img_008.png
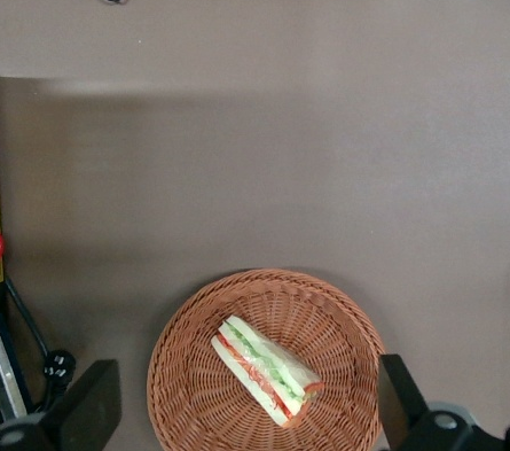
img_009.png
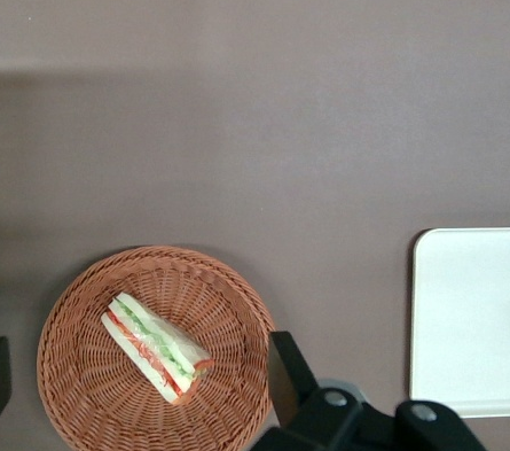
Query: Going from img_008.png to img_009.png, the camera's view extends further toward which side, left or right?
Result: right
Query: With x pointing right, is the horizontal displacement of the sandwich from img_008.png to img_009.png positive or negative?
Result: negative
